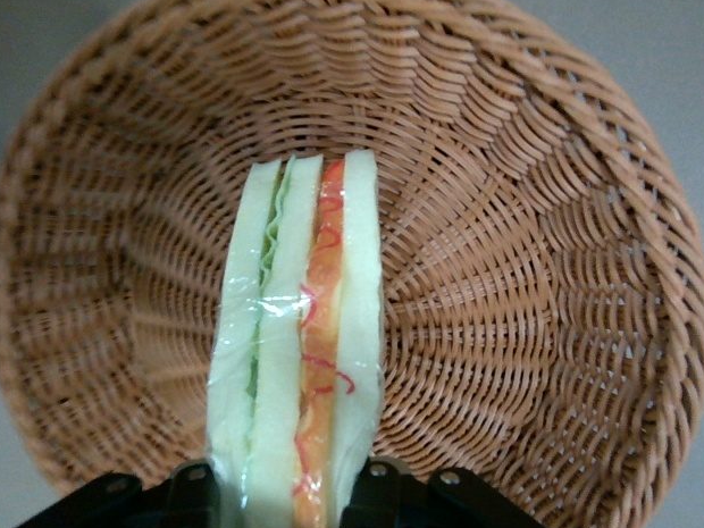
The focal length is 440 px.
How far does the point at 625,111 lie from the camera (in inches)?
5.42

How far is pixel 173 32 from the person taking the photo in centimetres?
15.5

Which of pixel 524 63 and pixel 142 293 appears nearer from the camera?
pixel 524 63

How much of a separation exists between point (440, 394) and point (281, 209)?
12.2cm

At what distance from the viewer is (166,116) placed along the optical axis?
18.8 centimetres

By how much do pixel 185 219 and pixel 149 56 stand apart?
75mm

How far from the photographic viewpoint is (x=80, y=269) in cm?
21.1

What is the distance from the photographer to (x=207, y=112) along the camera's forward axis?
194 mm

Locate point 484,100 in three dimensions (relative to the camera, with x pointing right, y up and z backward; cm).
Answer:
(4.9, 6.0, -16.1)

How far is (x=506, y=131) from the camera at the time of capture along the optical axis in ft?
0.547

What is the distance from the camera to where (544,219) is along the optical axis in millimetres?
188

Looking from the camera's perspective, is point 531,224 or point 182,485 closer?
point 182,485

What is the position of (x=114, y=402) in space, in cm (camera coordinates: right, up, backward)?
(-12.5, -7.3, -23.1)

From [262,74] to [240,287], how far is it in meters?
0.093

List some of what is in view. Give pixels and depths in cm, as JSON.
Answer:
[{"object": "sandwich", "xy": [296, 352], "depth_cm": 13.3}]

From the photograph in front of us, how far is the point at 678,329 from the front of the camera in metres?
0.147

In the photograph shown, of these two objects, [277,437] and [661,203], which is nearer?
[277,437]

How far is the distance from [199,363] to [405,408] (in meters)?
0.109
